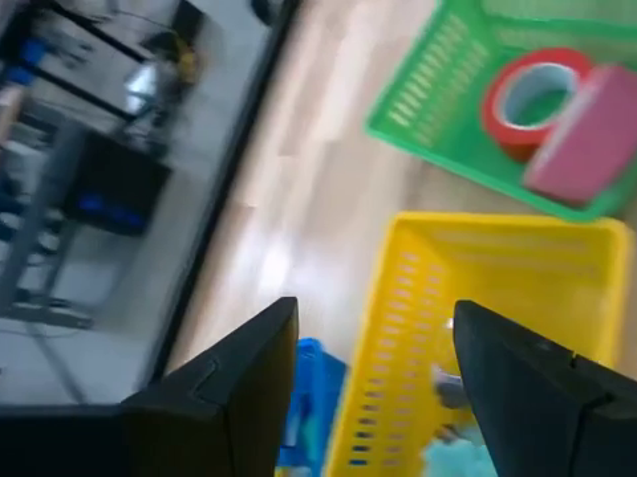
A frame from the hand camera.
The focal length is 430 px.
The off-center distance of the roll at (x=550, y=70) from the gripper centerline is 4.3 inches to the right.
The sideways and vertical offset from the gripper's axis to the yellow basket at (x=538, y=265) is 3.7 inches to the right and 1.3 inches down.
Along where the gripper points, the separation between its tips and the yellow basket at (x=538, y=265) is 4.3 inches.
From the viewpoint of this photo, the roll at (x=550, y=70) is 9.4 inches away.
